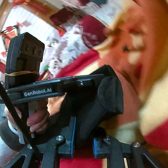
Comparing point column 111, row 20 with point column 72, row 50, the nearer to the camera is point column 111, row 20.
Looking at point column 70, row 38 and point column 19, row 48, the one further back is point column 70, row 38.
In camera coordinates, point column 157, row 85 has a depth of 8.2 centimeters.
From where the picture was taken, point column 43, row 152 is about 5.6 centimeters away.
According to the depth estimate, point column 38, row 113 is 14.8 centimeters from the camera.
